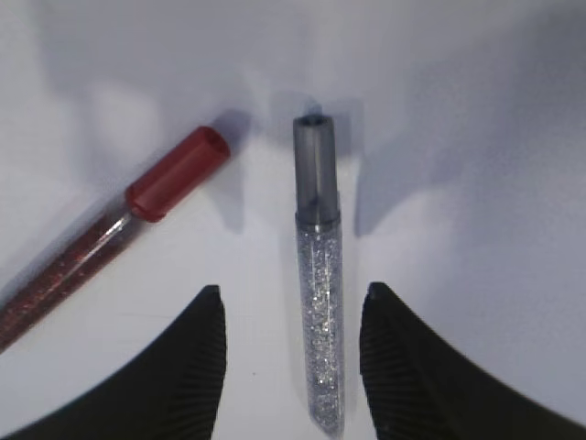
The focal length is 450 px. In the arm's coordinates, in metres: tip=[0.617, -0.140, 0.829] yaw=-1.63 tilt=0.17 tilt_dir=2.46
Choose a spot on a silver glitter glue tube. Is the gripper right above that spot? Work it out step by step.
Silver glitter glue tube: pixel (318, 303)
Spot straight below the gripper: (296, 246)
Error right in the picture: about 0.007 m
Error up in the picture: about -0.020 m
Picture right, in the arm's axes = (cos(yaw), sin(yaw)) = (cos(-1.63), sin(-1.63)) = (-0.059, -0.998)
Picture up, in the arm's axes = (-sin(yaw), cos(yaw)) = (0.998, -0.059)
Move = error right * picture right + error up * picture up = 0.007 * (-0.059, -0.998) + (-0.020) * (0.998, -0.059) = (-0.020, -0.006) m
Goal = tip + move = (0.617, -0.140) + (-0.020, -0.006) = (0.597, -0.146) m
Length of the move = sqrt((-0.020)^2 + (-0.006)^2) = 0.021 m
Lined up (within 0.02 m)? 0.021 >= 0.02, so no
